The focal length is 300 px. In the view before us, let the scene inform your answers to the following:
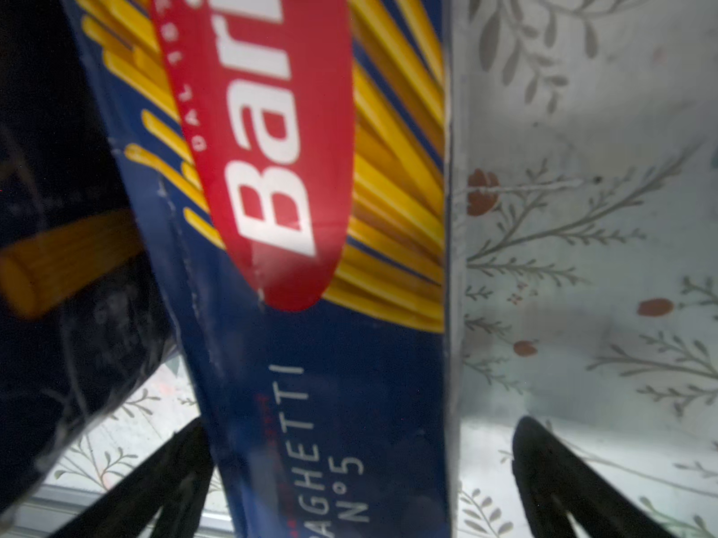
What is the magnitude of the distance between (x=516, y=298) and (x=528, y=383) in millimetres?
30

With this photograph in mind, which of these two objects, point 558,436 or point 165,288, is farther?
point 558,436

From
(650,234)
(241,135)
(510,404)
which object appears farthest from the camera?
(510,404)

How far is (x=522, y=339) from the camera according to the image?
0.10 meters

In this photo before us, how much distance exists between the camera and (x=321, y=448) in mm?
77

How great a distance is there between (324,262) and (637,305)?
0.09 metres

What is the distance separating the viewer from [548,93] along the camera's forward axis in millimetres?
74

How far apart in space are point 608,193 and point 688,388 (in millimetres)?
65

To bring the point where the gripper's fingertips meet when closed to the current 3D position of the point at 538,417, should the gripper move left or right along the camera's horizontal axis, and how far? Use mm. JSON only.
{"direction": "right", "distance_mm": 62}

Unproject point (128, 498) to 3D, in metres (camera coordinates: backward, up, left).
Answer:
(-0.065, -0.045, 0.048)

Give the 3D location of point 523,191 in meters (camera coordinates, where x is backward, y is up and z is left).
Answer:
(-0.082, 0.020, -0.045)

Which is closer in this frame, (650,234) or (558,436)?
(650,234)

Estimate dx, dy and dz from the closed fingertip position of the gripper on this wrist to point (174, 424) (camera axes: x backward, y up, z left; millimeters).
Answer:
(-43, -17, 84)

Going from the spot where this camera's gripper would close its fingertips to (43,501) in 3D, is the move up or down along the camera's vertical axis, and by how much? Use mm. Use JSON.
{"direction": "down", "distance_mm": 79}

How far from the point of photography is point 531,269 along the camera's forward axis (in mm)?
88

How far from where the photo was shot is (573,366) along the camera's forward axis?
9.6cm

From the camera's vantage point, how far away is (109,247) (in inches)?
2.88

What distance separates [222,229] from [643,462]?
149 mm

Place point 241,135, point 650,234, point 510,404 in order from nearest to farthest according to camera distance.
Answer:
point 241,135
point 650,234
point 510,404

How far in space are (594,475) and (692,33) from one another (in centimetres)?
9.6

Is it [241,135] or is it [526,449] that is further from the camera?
[526,449]

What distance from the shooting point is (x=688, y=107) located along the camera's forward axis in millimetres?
69

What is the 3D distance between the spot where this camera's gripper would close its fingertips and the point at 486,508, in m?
0.07

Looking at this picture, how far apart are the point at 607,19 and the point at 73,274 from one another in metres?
0.13

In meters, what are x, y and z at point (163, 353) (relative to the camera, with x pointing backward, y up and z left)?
(-0.092, -0.024, 0.058)

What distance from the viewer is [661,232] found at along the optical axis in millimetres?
79

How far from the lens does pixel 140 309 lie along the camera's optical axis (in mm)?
82
